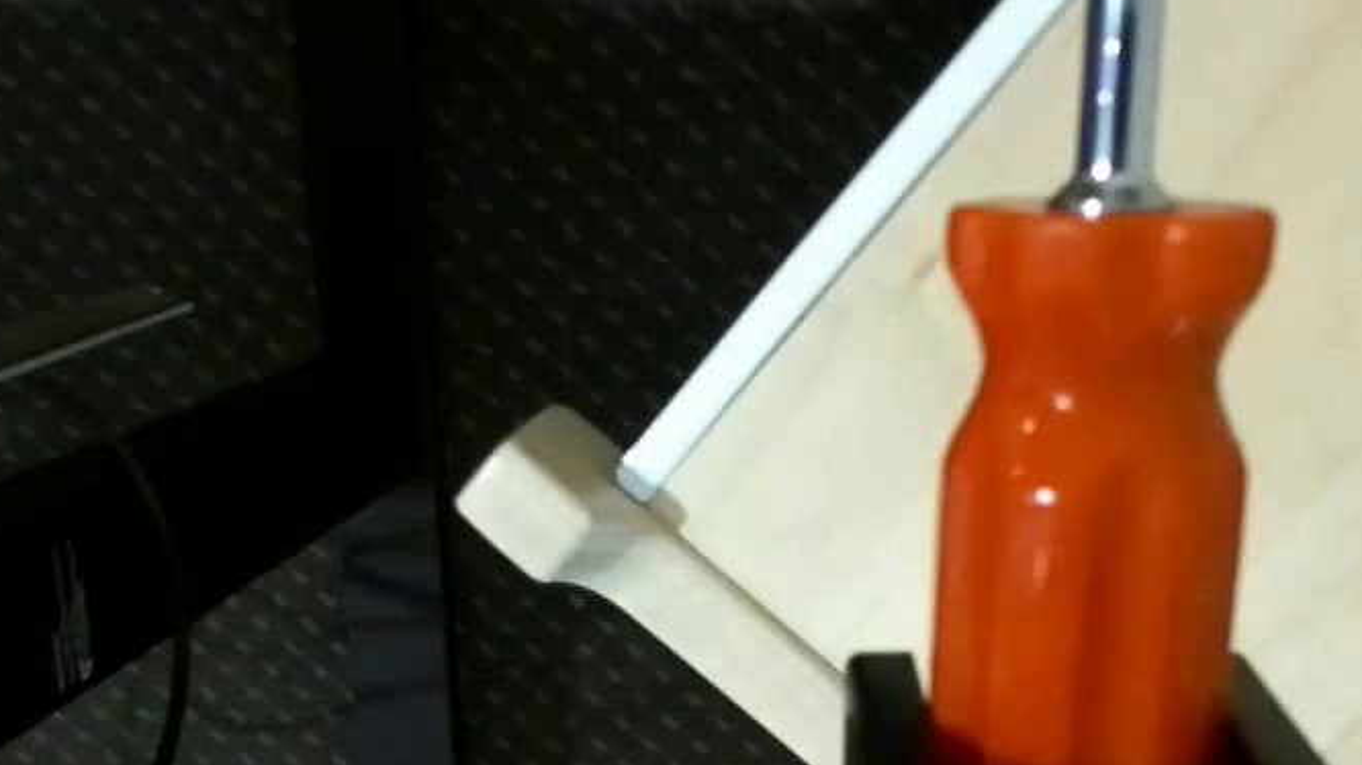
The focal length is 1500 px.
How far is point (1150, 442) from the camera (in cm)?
14.1
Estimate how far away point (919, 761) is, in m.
0.15
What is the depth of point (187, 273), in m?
1.04
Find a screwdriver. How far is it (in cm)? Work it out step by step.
Position in the image: (1109, 273)
Opposite edges: (958, 428), (1241, 456)
Apparent size = sqrt((1241 - 958)**2 + (456 - 428)**2) = 284 px
True size ~ 2.7 cm
Depth = focal length * true size / apparent size = 1500 * 2.7 / 284 = 14.3 cm
